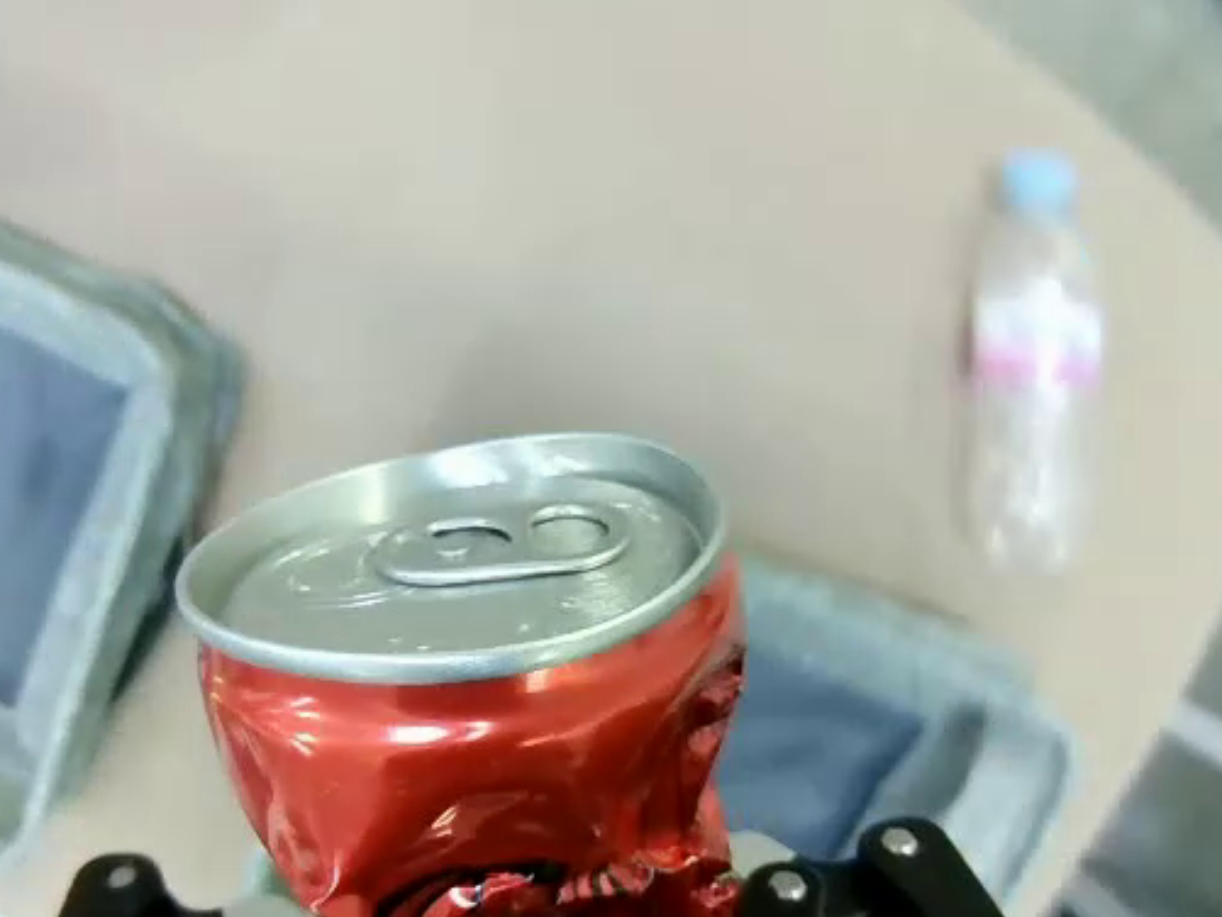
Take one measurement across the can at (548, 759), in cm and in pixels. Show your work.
True size ≈ 6.5 cm
Edges: (237, 794), (719, 741)
Size in pixels = √((719 − 237)² + (794 − 741)²) = 485 px
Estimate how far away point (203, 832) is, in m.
0.372
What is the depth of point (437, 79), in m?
0.313
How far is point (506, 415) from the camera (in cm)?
34.1
